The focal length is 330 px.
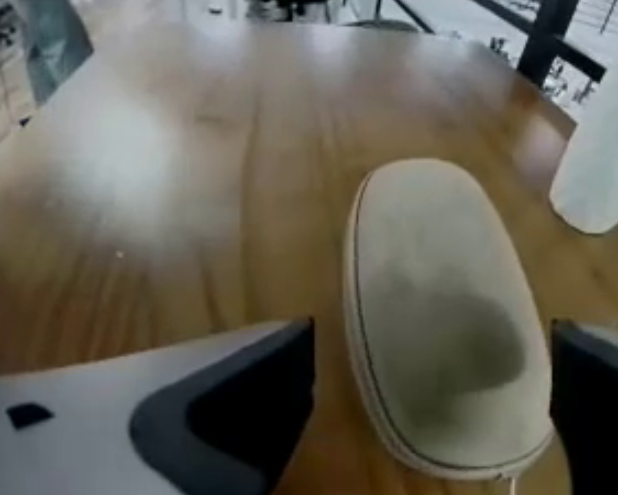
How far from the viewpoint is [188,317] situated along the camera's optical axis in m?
0.176

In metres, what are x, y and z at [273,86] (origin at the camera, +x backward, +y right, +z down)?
(-0.319, -0.043, -0.156)

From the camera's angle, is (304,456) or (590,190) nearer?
(304,456)

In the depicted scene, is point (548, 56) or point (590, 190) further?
point (548, 56)

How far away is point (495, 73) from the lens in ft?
1.208

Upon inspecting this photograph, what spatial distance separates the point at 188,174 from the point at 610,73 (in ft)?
0.987

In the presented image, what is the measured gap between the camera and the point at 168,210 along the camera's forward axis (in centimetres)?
22.0

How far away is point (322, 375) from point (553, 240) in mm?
174

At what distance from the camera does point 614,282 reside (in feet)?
0.540

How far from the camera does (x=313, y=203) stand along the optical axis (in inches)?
8.71

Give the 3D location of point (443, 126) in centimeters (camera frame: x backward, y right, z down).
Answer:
(-27.8, 12.1, -11.1)

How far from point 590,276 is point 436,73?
0.306 metres

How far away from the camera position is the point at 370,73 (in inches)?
13.59

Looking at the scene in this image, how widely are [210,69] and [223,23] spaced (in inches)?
6.72

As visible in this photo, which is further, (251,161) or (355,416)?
(251,161)

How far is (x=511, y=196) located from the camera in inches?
8.60

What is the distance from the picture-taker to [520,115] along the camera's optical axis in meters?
0.296
